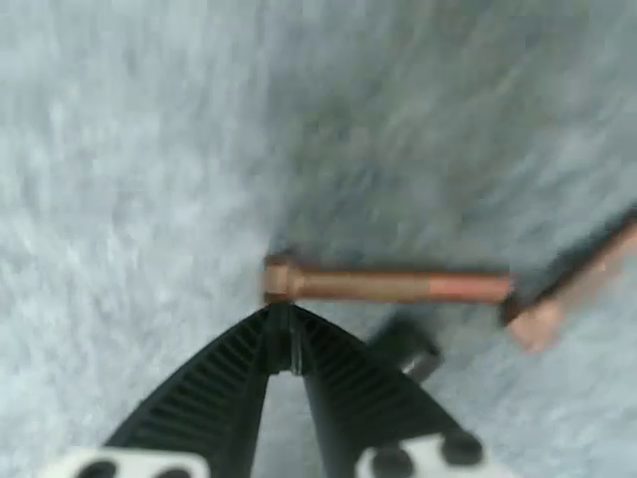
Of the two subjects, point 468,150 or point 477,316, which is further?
point 477,316

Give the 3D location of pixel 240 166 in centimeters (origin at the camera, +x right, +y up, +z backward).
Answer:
(-2.1, 2.0, -12.4)

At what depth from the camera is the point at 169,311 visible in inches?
5.66

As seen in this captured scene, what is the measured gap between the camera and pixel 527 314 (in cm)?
13.3

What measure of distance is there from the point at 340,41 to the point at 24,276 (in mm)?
116

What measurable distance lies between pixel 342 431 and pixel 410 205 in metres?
0.07

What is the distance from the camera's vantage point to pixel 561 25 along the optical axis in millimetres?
110

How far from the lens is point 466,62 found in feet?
0.37

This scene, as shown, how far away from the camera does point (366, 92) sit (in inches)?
4.57

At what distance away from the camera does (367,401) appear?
0.286ft

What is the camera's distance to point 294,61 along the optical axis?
0.11 m

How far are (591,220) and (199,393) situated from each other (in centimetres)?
11.9

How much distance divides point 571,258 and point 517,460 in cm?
8.9

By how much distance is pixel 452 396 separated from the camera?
0.16 m

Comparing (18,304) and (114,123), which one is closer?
(114,123)

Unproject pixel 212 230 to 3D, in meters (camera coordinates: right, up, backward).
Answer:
(-0.031, 0.003, -0.132)

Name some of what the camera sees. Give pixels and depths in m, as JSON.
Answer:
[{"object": "copper bolt", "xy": [388, 285], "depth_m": 0.132}]
